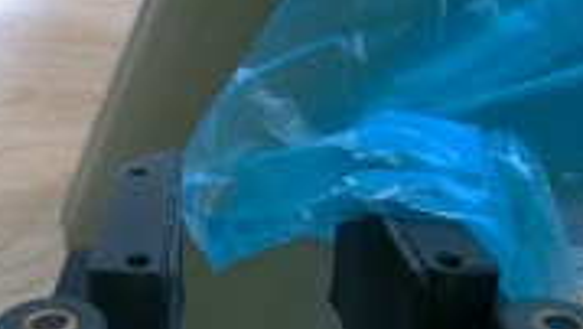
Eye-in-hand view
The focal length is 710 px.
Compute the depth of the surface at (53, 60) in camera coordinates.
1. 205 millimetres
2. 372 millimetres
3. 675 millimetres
2
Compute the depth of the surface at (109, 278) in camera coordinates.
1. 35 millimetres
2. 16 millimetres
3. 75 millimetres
3
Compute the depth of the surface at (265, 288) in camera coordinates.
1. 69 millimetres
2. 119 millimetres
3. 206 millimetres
3
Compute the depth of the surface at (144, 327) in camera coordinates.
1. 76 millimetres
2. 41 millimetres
1
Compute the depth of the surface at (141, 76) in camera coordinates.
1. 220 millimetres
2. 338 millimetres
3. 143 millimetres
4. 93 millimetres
1
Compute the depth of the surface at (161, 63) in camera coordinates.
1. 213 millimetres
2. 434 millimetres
1
